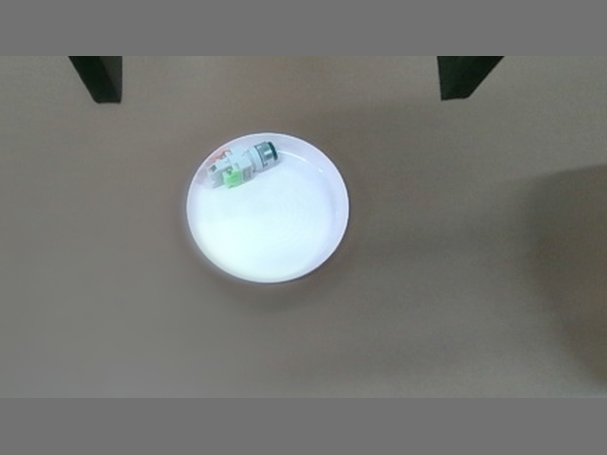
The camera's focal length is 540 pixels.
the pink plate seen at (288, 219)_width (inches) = 7.3
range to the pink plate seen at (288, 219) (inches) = 24.5
